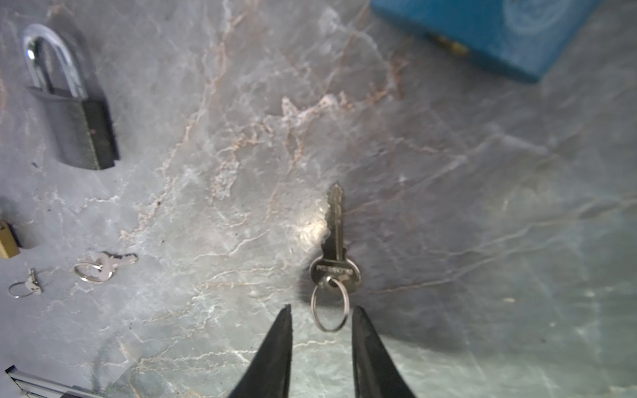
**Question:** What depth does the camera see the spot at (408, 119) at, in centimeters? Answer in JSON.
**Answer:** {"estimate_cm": 6.3}

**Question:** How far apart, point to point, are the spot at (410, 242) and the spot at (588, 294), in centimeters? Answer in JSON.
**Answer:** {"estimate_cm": 4.9}

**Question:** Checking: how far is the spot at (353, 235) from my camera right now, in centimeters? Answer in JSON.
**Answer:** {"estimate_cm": 8.3}

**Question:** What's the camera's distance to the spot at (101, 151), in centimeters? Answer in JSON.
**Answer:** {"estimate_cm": 10.1}

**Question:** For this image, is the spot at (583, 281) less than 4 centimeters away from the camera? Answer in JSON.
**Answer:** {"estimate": false}

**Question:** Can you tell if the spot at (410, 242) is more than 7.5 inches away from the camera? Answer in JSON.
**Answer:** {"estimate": false}

